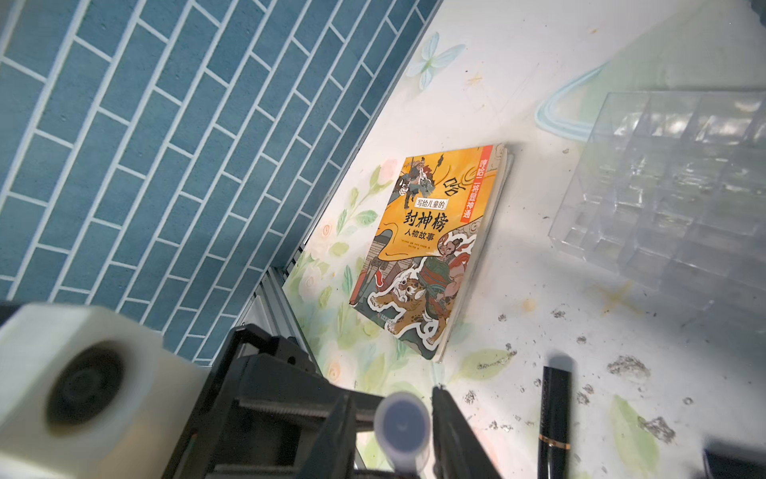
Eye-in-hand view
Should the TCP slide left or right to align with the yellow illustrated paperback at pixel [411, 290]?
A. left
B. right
B
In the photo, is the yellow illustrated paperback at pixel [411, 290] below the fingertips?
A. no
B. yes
A
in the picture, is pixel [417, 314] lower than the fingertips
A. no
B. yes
A
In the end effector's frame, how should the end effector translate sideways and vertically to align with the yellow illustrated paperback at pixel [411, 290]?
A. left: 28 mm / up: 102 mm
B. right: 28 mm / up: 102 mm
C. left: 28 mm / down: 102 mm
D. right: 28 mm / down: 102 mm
D
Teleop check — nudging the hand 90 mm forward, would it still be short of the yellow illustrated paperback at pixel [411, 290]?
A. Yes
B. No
A
